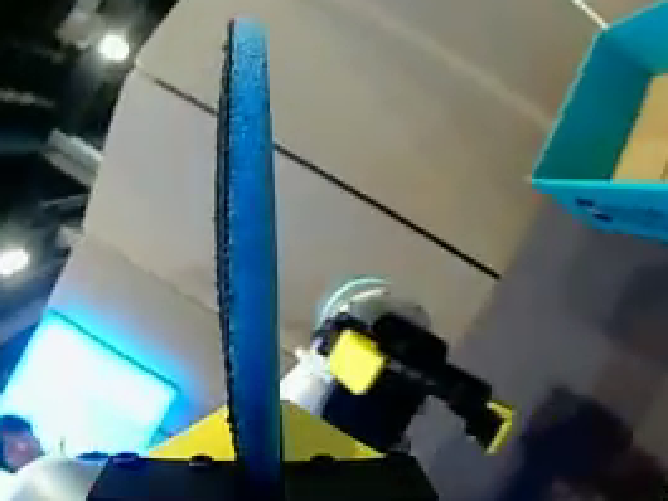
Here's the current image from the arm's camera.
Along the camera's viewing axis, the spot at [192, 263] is 202.1 centimetres out.
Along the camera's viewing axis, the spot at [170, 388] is 207.9 centimetres out.
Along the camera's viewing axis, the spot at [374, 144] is 178.6 centimetres out.
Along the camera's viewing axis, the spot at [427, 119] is 183.8 centimetres out.
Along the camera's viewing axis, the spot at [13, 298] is 540.2 centimetres out.
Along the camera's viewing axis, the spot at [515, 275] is 98.3 centimetres out.
